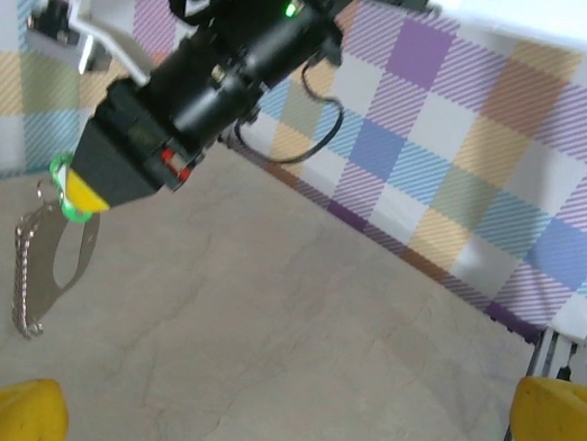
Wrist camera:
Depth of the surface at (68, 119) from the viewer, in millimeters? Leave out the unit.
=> 684
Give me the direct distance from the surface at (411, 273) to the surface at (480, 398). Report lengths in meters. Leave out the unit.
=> 0.235
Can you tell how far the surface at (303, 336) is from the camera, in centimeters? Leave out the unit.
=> 54.1
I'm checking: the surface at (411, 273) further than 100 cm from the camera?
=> No
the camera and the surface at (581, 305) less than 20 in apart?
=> No
